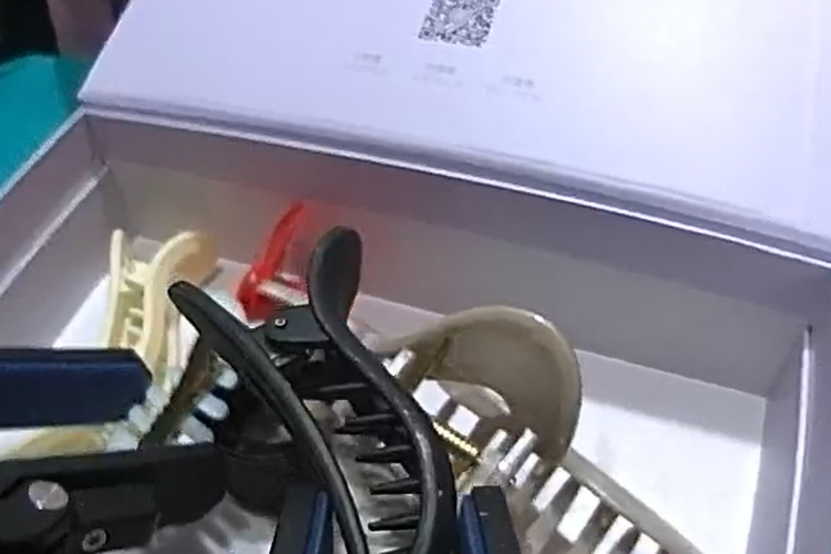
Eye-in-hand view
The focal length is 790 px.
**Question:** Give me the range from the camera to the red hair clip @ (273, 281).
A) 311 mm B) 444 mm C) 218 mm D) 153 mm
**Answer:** C

